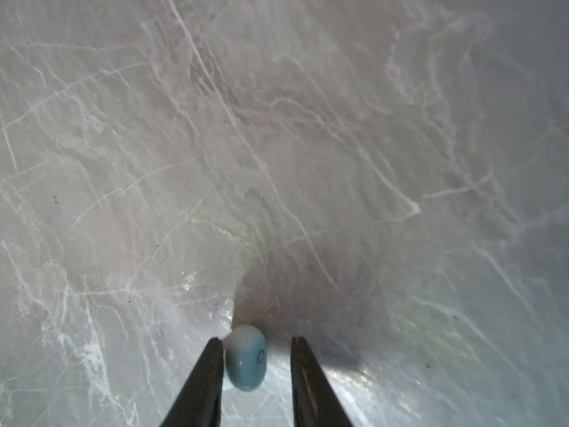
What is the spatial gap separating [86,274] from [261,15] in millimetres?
125

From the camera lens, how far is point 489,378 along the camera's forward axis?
9.8cm

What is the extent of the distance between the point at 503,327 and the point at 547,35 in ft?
0.27

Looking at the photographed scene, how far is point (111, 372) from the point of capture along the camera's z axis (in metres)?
0.12

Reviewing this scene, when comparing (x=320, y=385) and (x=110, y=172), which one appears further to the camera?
(x=110, y=172)

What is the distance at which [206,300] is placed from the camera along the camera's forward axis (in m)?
0.11

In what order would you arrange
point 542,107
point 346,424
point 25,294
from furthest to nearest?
point 25,294, point 542,107, point 346,424

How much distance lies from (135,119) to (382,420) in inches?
5.62

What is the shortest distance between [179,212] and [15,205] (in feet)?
0.28

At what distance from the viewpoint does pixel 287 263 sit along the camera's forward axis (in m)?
0.10

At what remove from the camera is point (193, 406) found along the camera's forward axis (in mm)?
64

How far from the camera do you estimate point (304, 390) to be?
0.07 meters

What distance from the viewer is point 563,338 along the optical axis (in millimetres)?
93

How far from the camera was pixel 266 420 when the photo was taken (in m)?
0.11

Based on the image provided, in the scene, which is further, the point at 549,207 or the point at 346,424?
the point at 549,207

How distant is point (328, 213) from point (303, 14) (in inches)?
2.49

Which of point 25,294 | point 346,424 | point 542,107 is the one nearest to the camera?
point 346,424

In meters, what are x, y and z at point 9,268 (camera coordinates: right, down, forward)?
(-0.137, 0.026, 0.118)

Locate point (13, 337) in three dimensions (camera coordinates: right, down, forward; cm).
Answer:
(-14.1, 6.0, 12.5)

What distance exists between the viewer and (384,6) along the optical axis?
8.3cm

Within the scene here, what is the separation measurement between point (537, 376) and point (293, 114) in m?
0.11

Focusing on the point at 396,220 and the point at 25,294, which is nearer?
the point at 396,220

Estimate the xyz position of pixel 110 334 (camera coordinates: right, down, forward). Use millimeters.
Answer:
(-81, 52, 116)
